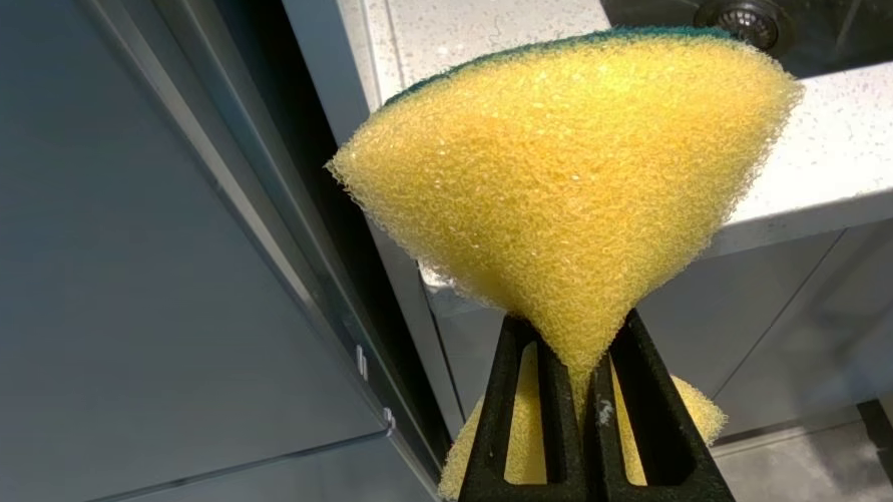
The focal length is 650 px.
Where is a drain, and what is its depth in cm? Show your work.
Pixel: (739, 13)
Endpoints: (705, 2), (789, 34)
Apparent size = sqrt((789 - 705)^2 + (34 - 2)^2) = 90 px
True size: about 11.0 cm
Distance = focal length * true size / apparent size = 650 * 11.0 / 90 = 79.4 cm
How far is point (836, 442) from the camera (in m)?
1.121
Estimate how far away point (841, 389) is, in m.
0.888
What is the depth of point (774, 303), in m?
0.562
